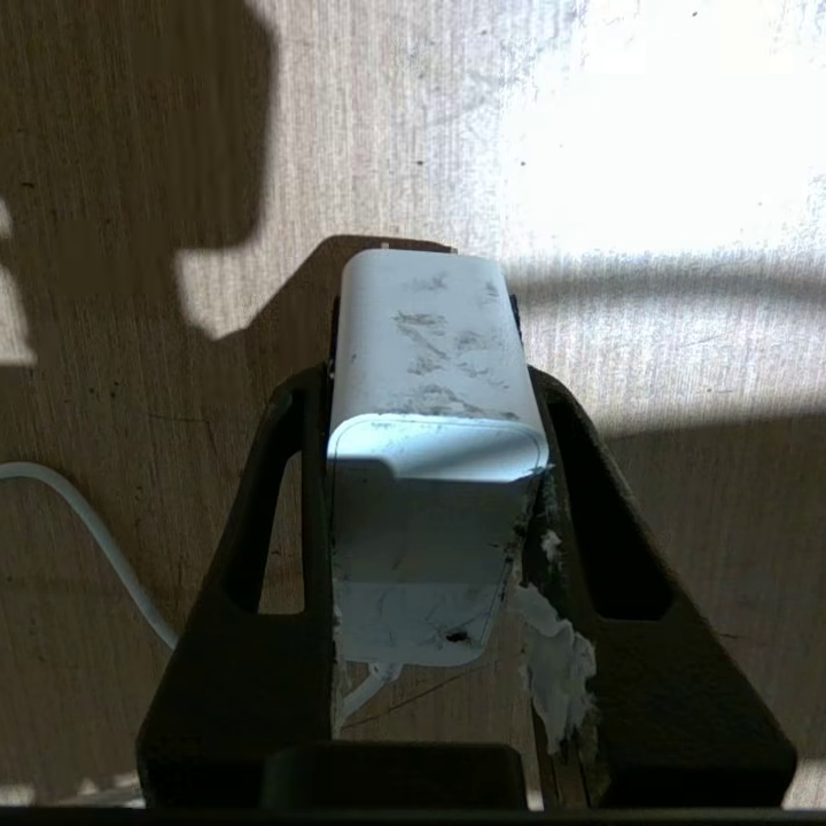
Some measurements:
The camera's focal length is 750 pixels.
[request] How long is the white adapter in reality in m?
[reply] 0.069 metres
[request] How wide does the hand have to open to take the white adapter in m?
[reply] 0.029 metres
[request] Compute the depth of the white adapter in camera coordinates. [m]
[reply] 0.098 metres
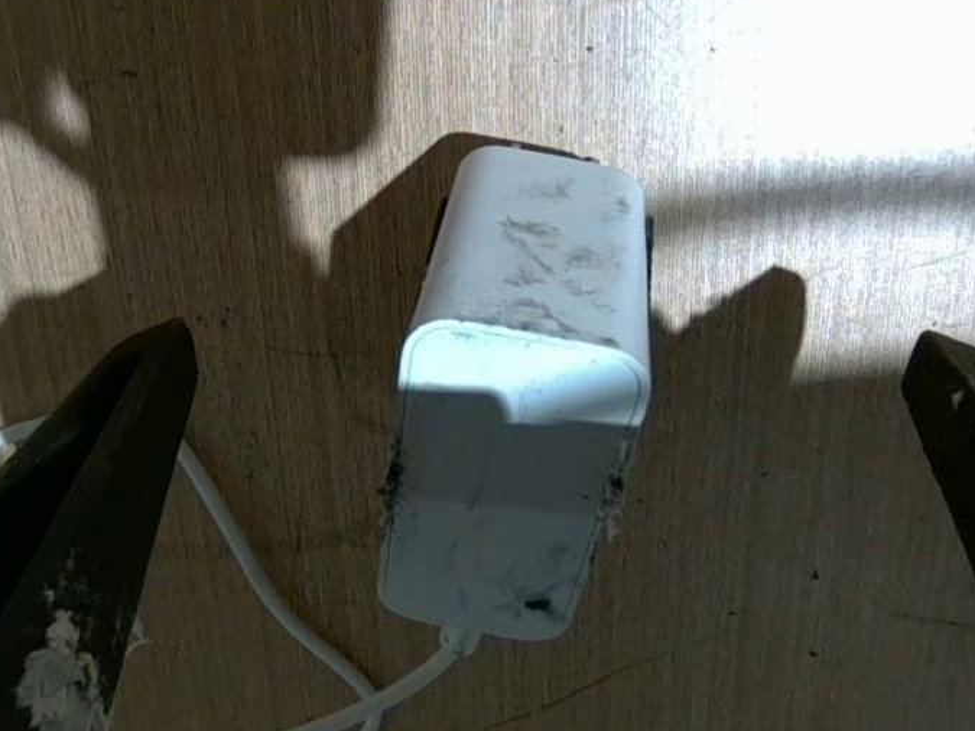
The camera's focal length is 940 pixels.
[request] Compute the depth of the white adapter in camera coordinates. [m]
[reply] 0.101 metres
